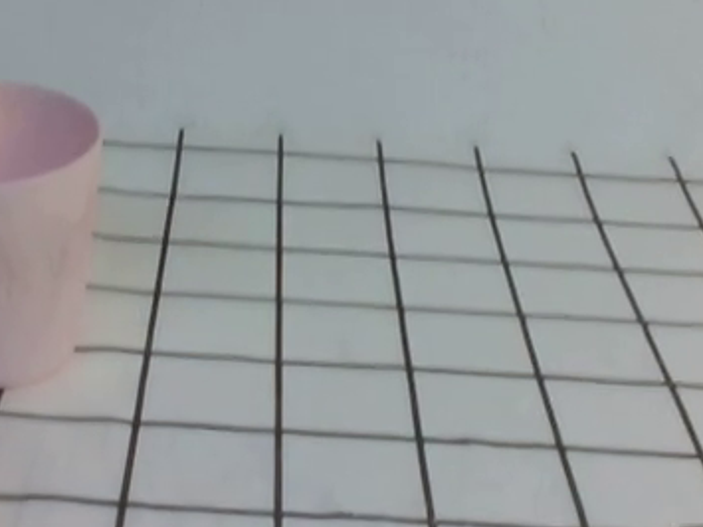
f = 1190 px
Hey, which is nearer the camera, the spot at pixel (70, 264) or the spot at pixel (500, 308)?
Options: the spot at pixel (70, 264) | the spot at pixel (500, 308)
Answer: the spot at pixel (70, 264)
Find the distance between the spot at pixel (54, 359) and the camera.
Options: 407mm | 701mm
Answer: 407mm
how far away is the spot at pixel (498, 345) from the camera in this shot
Options: 107mm | 52mm | 455mm | 221mm
Answer: 455mm
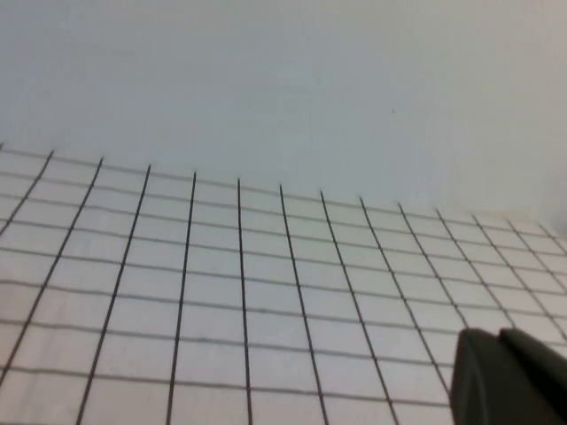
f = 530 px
Hey, which is nearer the camera, the spot at pixel (204, 92) or the spot at pixel (233, 261)?
Options: the spot at pixel (233, 261) | the spot at pixel (204, 92)
Answer: the spot at pixel (233, 261)
Find the distance between the spot at pixel (357, 121) and the camera.
Options: 902mm | 566mm
Answer: 566mm
how far away is the spot at pixel (31, 402) from the camera in this shot
Options: 296mm | 613mm
Answer: 296mm
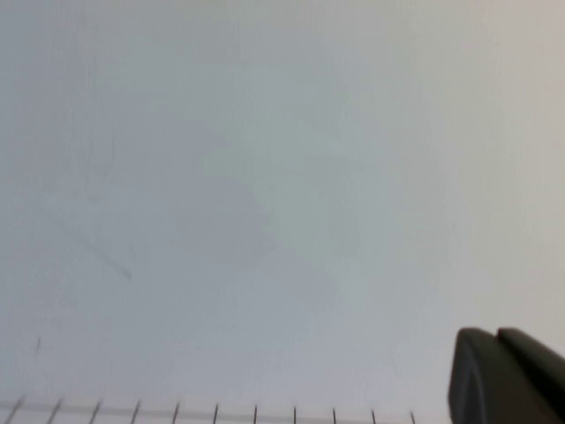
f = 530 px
Find the distance between the spot at pixel (245, 385) and the camera.
Options: 638mm | 1402mm
Answer: 638mm
how far away is the spot at pixel (267, 236) from the camera in this shot
Options: 557mm | 276mm
Answer: 557mm
